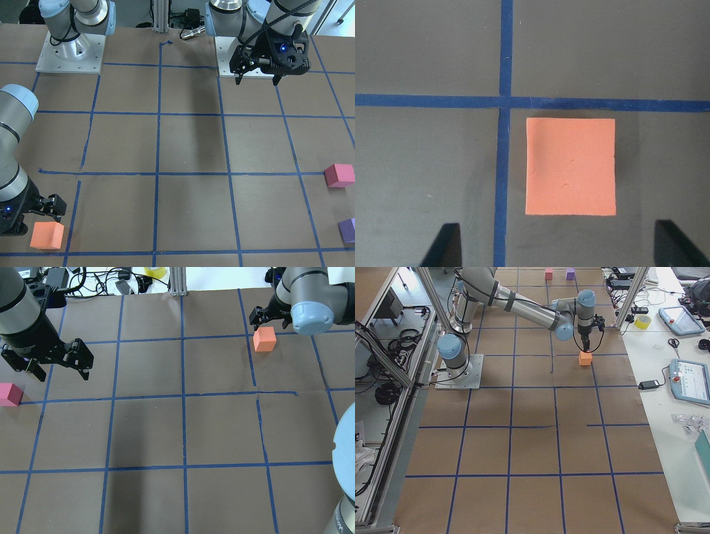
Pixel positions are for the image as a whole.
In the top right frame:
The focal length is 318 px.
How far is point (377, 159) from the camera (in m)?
0.263
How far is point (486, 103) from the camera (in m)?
0.263
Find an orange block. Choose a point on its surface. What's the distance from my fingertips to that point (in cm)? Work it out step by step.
Where the fingertips would meet: at (555, 229), depth: about 16.0 cm
Orange block: at (570, 166), depth: about 20.5 cm
Ahead = object depth - fingertip depth = 20.5 - 16.0 = 4.5 cm
Right of the fingertips: about 1.3 cm
Down from the fingertips: about -2.4 cm
Distance = sqrt(ahead^2 + right^2 + down^2) = sqrt(4.5^2 + 1.3^2 + (-2.4)^2) = 5.3 cm
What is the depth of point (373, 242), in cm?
26.0
